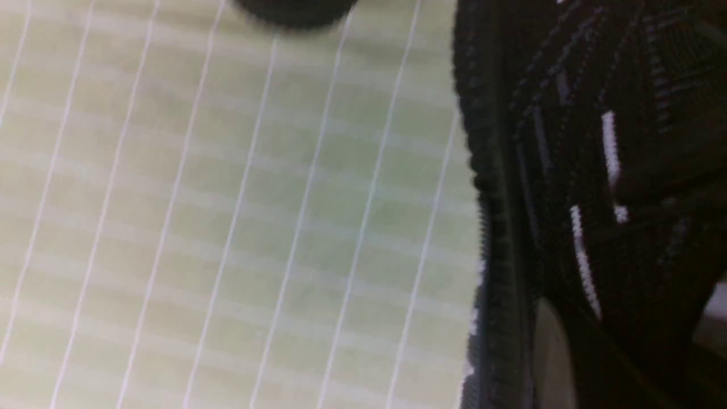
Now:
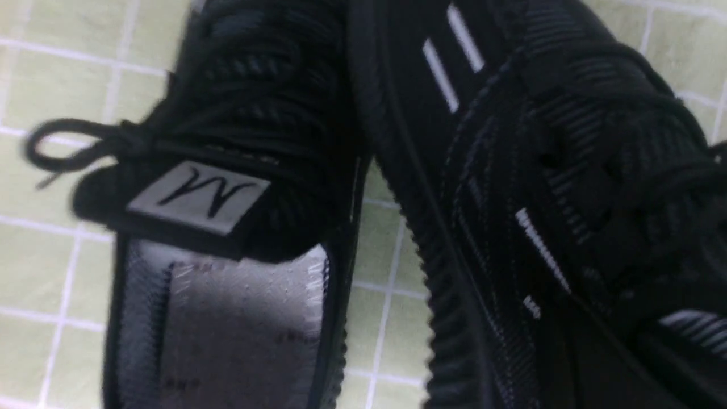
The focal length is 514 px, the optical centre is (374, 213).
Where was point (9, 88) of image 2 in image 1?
out of view
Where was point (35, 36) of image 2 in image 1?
out of view
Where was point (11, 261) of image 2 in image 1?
out of view
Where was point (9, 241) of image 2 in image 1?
out of view
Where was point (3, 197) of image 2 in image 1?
out of view
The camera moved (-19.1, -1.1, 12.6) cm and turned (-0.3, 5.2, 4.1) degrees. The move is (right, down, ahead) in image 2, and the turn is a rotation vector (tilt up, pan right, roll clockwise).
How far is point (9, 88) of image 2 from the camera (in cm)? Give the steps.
Match in image 1: out of view, so can't triangulate
Depth by eye ≈ 25.8 cm
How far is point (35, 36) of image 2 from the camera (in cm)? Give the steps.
Match in image 1: out of view, so can't triangulate
Depth by eye ≈ 25.9 cm
